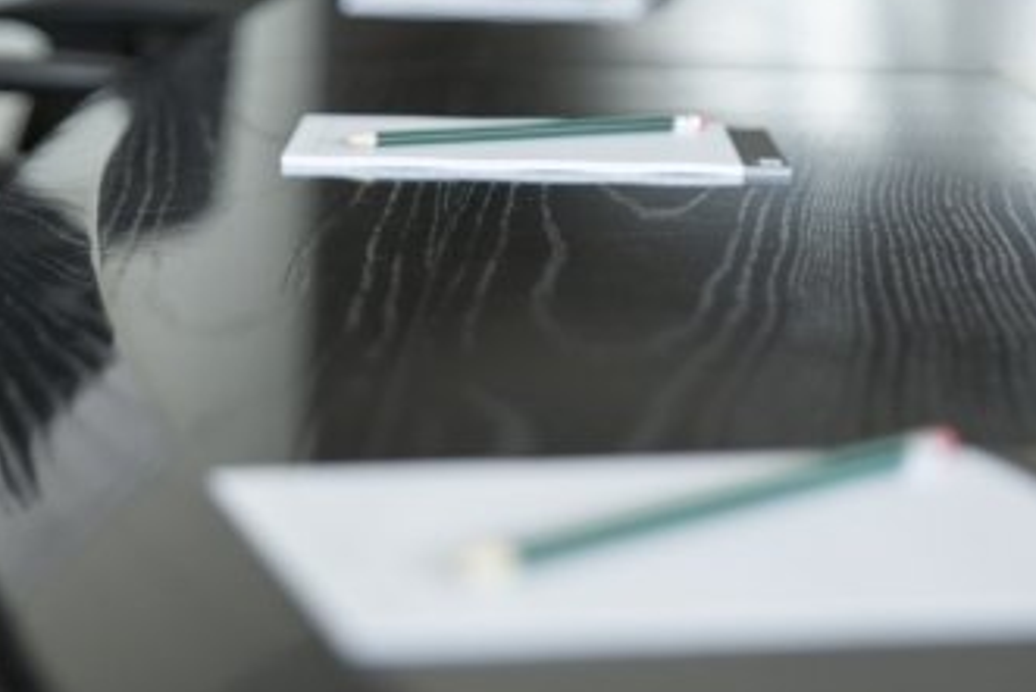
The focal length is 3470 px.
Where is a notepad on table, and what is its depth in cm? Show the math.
Location: (530, 158)
Edges: (286, 145), (787, 164)
Span in the image = √((787 - 286)² + (164 - 145)²) = 501 px
Physical span ≈ 27.0 cm
Depth = focal length × physical span / span in the image = 3470 × 27.0 / 501 = 187.0 cm
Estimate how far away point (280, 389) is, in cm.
150.3
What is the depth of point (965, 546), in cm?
136.3
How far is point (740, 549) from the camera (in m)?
1.356
